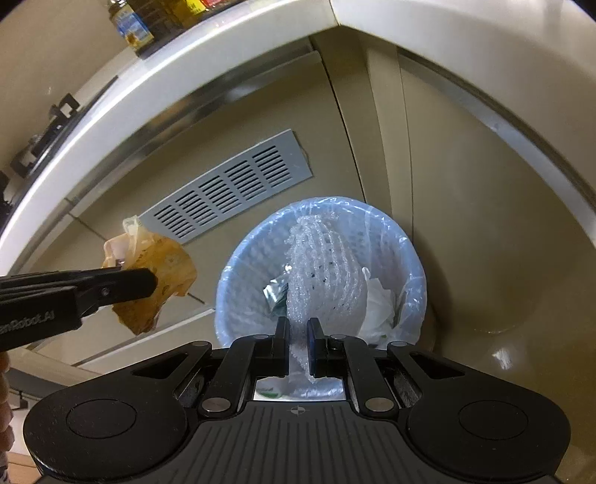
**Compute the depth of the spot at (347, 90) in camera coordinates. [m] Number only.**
0.264

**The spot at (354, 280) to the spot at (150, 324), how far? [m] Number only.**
0.140

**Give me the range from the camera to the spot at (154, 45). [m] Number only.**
0.362

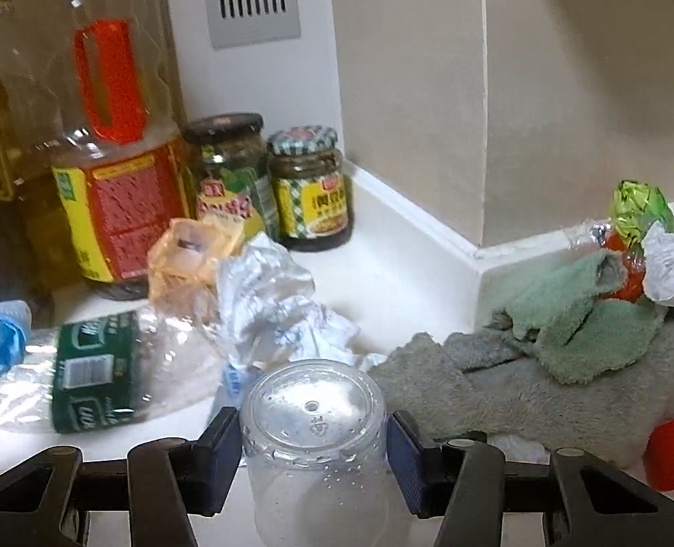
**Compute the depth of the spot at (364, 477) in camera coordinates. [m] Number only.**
0.127

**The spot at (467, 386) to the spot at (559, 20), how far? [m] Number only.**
0.217

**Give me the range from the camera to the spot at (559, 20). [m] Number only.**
0.251

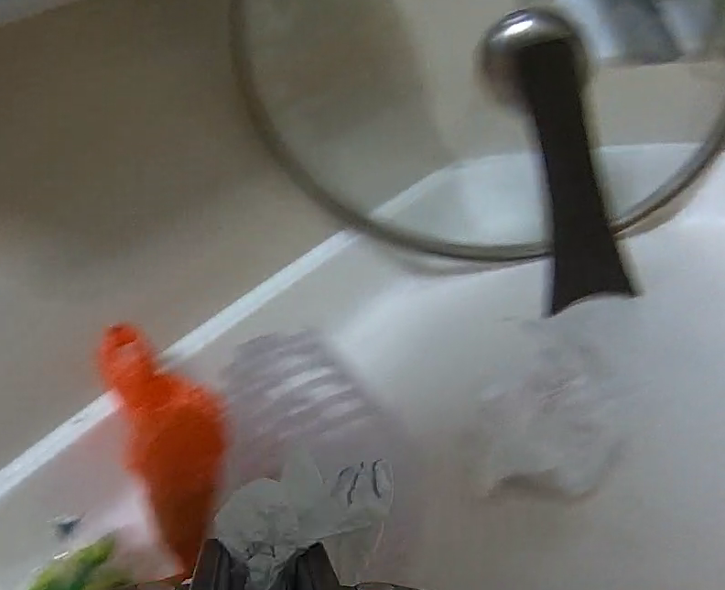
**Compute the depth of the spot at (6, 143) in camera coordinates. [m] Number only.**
0.301

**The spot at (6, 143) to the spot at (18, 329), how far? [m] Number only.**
0.094

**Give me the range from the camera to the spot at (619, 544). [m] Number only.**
0.230

